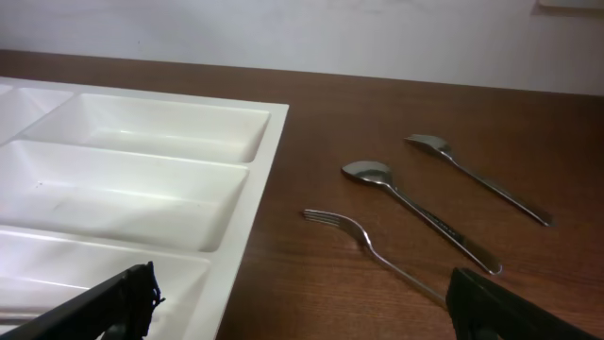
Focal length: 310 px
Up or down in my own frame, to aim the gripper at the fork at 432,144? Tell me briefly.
It's down in the gripper's frame.

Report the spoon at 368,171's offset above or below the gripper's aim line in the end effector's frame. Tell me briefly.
Go 7.9 centimeters down.

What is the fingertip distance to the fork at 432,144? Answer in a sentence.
Measured from the fingertips, the fork at 432,144 is 35.7 centimeters away.

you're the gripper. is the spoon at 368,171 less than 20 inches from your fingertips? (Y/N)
Y.

